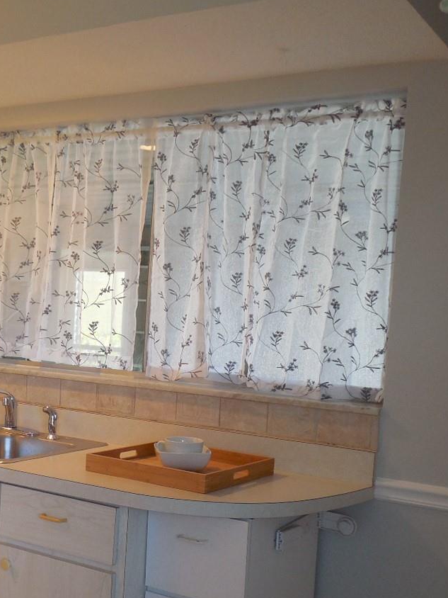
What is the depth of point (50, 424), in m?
2.928
